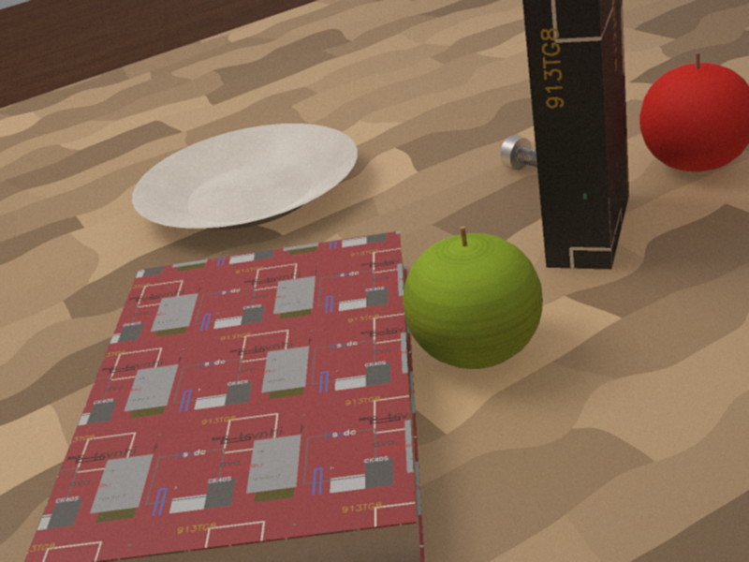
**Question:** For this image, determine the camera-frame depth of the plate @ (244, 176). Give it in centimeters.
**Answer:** It's roughly 74.9 cm from the lens.

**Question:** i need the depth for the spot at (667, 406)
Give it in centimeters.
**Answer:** The camera is 45.6 cm from the spot at (667, 406).

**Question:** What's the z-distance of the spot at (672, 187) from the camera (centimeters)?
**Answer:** 63.2 cm from the camera.

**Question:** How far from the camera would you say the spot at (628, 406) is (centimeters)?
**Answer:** Approximately 46.1 cm.

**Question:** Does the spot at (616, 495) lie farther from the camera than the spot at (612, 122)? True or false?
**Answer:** False.

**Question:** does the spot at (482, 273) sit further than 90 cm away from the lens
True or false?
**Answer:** False.

